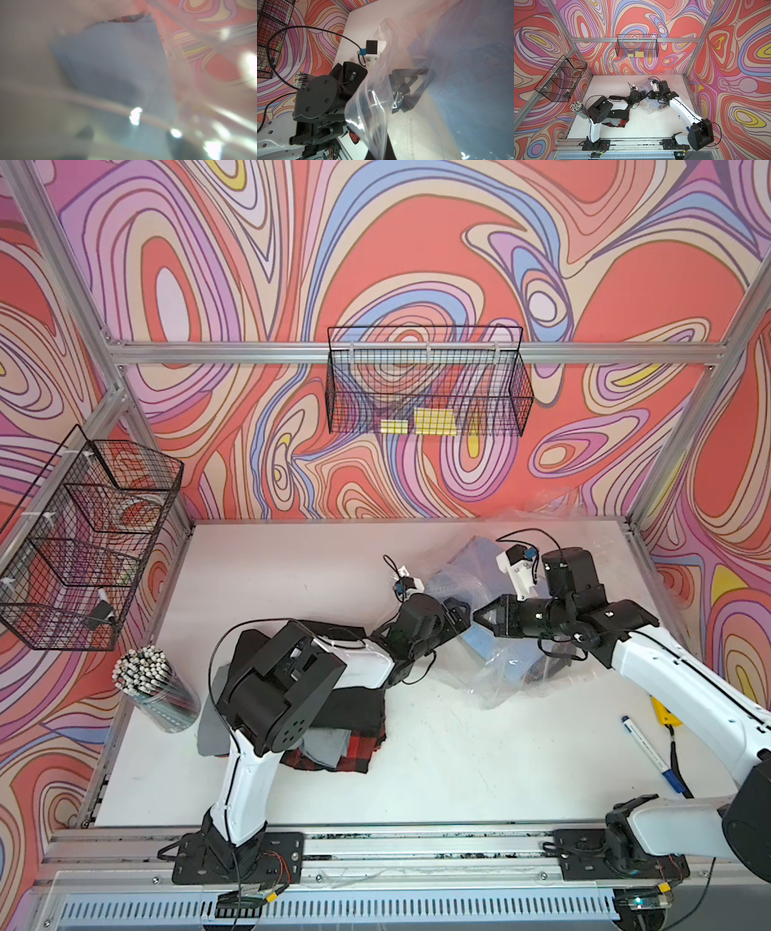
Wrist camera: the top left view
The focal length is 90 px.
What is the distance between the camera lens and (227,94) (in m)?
0.43

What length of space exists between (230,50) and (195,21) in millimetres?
238

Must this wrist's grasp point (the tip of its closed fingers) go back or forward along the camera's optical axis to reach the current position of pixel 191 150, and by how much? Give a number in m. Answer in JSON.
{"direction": "back", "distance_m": 0.036}

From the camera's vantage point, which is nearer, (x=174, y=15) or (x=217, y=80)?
(x=174, y=15)

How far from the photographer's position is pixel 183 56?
0.57 meters

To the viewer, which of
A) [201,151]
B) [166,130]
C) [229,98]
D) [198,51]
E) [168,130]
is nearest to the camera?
[168,130]

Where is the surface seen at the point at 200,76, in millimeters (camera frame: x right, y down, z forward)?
(403, -10, 507)

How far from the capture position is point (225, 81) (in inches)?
17.24

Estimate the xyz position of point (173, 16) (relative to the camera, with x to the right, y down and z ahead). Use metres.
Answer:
(0.195, -0.257, 0.392)

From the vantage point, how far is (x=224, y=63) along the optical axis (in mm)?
456

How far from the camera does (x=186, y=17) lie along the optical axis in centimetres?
39.7

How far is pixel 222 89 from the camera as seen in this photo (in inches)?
17.34

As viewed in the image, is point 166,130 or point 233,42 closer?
point 166,130

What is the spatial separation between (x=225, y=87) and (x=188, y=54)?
24.3 centimetres

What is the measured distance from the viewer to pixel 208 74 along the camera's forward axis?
0.49 metres

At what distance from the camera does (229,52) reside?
17.77 inches

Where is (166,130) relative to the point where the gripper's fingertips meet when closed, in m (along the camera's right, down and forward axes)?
(0.104, 0.082, 0.151)

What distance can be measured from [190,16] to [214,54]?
0.828 ft

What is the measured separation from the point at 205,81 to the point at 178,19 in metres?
0.34

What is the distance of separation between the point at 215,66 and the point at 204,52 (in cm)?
9.4

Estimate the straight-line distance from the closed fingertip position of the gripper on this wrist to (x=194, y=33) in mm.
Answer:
585

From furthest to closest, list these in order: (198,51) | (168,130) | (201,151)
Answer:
(198,51) > (201,151) > (168,130)

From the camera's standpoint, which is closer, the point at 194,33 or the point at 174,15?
the point at 174,15

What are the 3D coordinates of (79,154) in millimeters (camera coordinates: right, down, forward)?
(-45, 64, 80)

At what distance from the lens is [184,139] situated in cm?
38.0

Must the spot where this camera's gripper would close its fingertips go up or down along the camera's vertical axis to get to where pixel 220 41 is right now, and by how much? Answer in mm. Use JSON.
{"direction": "up", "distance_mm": 238}

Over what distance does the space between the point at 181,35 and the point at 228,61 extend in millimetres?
261
